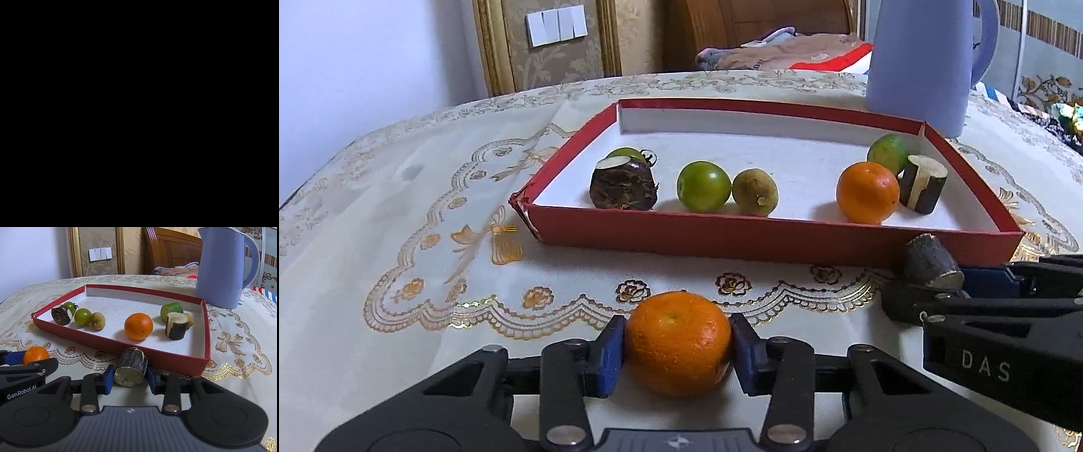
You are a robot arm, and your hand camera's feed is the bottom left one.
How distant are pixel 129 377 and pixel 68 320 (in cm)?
18.9

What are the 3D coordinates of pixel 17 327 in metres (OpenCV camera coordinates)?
(-0.303, -0.027, 0.256)

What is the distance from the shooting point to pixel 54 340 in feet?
0.716

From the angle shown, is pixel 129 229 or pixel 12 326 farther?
pixel 129 229

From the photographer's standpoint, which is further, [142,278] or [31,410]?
[142,278]

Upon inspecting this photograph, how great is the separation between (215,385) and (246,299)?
0.521 metres

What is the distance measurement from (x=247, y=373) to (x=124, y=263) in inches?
43.01

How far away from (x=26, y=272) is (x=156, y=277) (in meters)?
0.852

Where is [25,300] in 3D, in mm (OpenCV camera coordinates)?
(-433, -145, 397)

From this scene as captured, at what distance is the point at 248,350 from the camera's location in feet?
0.640

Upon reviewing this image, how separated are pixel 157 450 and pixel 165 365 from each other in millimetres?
134

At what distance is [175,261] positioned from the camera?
120.5 cm

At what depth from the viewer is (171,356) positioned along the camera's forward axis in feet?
0.501

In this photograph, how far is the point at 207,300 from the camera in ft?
1.155

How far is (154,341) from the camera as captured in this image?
0.217 meters

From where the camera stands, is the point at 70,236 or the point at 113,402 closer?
the point at 113,402

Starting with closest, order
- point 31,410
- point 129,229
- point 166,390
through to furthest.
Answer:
point 31,410 → point 166,390 → point 129,229

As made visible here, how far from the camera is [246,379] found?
15.0 centimetres

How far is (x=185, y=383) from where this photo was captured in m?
0.092

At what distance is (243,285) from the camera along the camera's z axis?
1.043 ft

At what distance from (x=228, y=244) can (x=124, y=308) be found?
0.320m

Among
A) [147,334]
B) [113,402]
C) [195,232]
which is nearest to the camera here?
[113,402]

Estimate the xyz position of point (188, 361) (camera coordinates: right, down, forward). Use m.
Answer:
(0.056, 0.025, 0.150)
